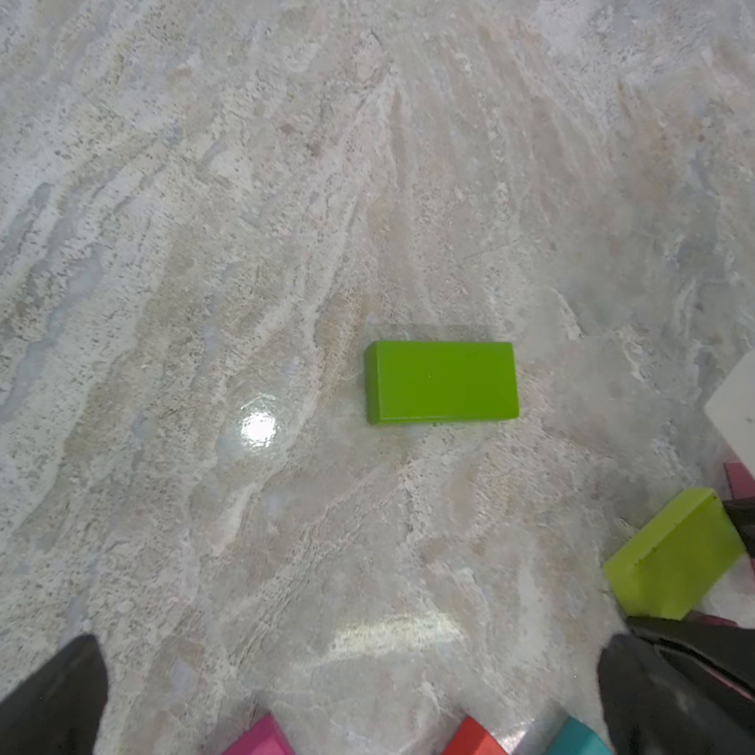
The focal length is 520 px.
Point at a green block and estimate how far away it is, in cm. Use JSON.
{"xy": [436, 383], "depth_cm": 20.1}
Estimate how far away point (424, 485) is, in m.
0.208
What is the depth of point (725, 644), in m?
0.174
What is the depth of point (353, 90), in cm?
23.3
